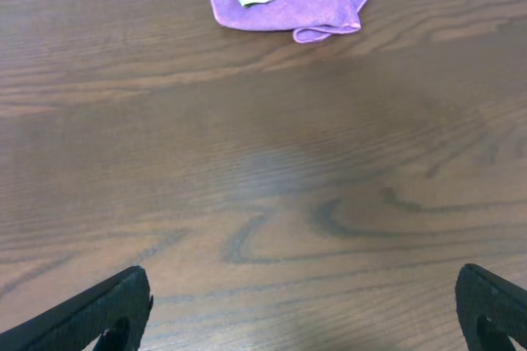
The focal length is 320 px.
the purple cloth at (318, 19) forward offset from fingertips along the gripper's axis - 35 centimetres.
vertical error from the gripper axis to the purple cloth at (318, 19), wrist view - Up: 8 centimetres.
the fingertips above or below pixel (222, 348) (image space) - Above.
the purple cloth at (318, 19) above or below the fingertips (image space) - Above.
